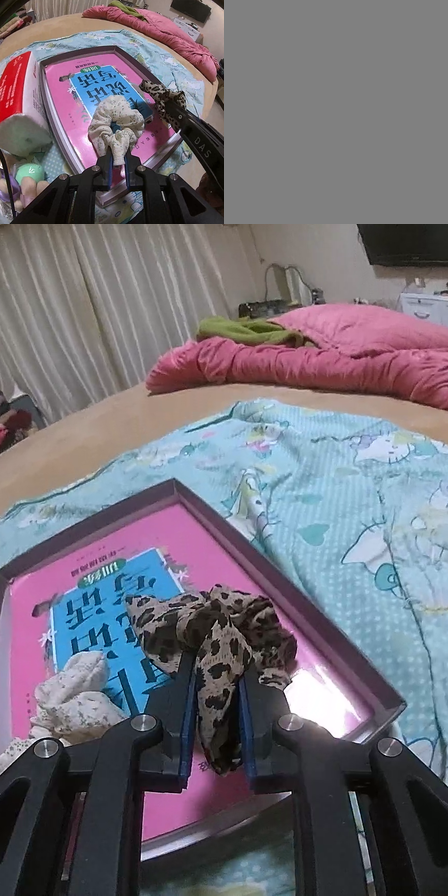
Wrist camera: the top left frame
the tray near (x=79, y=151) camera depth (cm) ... 13.8
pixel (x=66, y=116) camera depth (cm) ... 16.2
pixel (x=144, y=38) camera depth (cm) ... 42.5
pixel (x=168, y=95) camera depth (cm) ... 13.7
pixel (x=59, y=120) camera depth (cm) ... 15.9
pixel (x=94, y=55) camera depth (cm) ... 27.1
